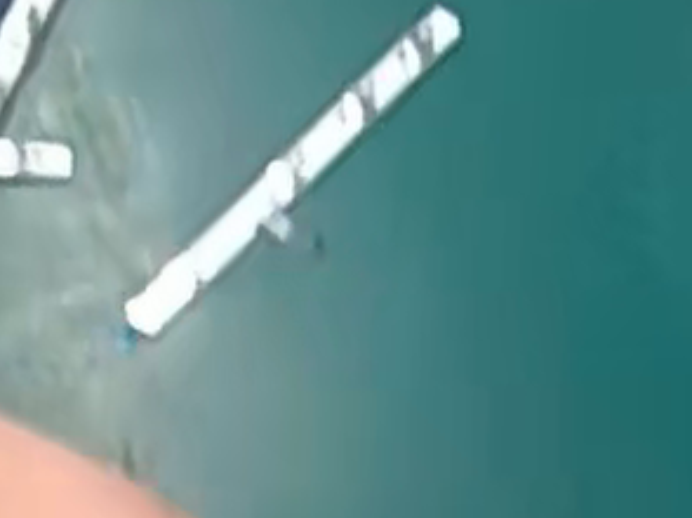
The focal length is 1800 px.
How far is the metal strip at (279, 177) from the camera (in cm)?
22.4
